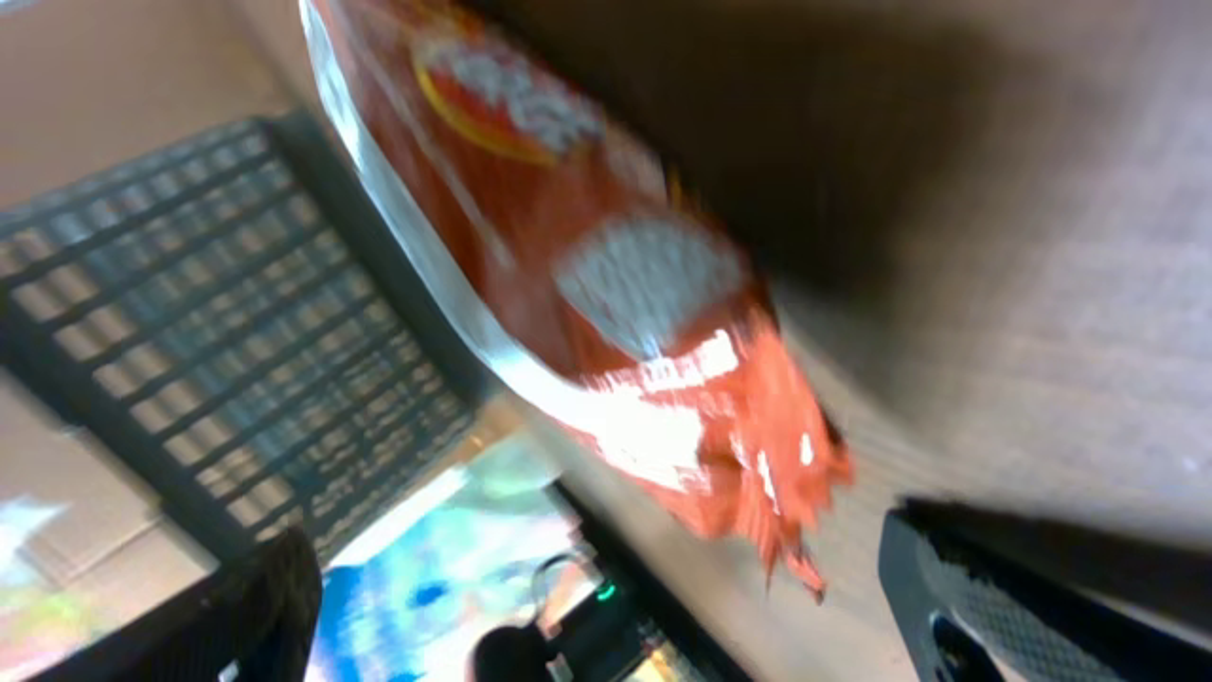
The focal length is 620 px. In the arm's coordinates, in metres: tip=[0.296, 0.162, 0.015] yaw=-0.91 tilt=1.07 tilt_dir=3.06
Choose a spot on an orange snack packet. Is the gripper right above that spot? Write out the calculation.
Orange snack packet: at (603, 262)
Where the gripper would land: (768, 421)
Gap right in the image ≈ -0.023 m
Gap up in the image ≈ 0.041 m
Image right, in the arm's axes = (cos(yaw), sin(yaw)) = (cos(-0.91), sin(-0.91)) = (0.614, -0.790)
Image up, in the arm's axes = (-sin(yaw), cos(yaw)) = (0.790, 0.614)
Move = gap right × image right + gap up × image up = -0.023 × (0.614, -0.790) + 0.041 × (0.790, 0.614) = (0.018, 0.043) m
New position = tip + move = (0.296, 0.162) + (0.018, 0.043) = (0.314, 0.205) m
Distance to move = √(0.018² + 0.043²) = 0.047 m
Lined up (within 0.02 m)? 0.047 ≥ 0.02, so no
